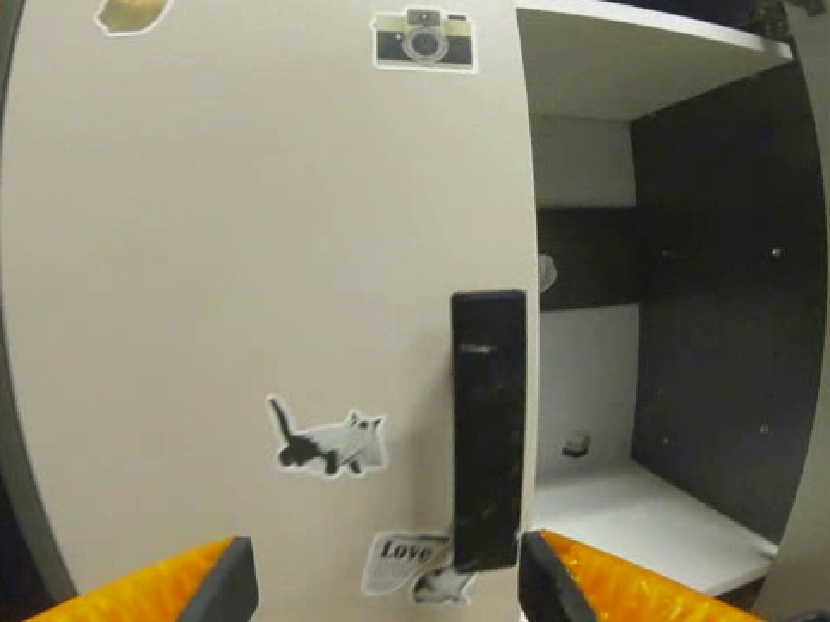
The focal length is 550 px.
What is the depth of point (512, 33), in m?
0.235
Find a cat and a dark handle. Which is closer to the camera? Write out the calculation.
Cat: pixel (346, 447), depth ~ 24.0 cm
Dark handle: pixel (483, 310), depth ~ 20.6 cm
Compare the depths: 20.6 < 24.0
Answer: dark handle
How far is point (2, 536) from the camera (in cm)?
56.8
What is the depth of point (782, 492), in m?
0.335
